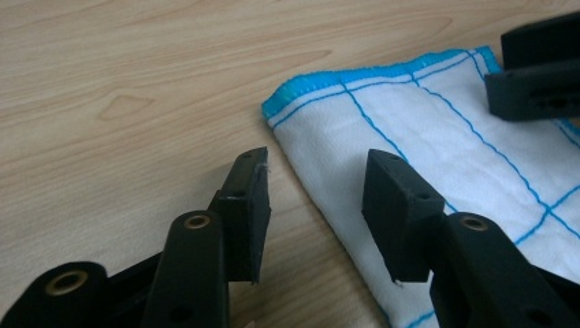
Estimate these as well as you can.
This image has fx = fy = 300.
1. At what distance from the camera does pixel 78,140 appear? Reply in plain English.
The distance between the camera and pixel 78,140 comes out to 11.0 centimeters.
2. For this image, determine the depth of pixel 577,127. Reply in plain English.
Pixel 577,127 has a depth from the camera of 14.8 centimeters.
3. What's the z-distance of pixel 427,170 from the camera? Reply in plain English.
The distance between the lens and pixel 427,170 is 10.2 centimeters.
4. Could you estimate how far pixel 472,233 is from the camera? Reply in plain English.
Relative to the camera, pixel 472,233 sits at a depth of 6.2 centimeters.
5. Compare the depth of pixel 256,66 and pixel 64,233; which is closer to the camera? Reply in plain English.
Of pixel 256,66 and pixel 64,233, the shallower in depth is pixel 64,233.
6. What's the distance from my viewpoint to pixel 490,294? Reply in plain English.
Relative to the camera, pixel 490,294 sits at a depth of 4.8 centimeters.
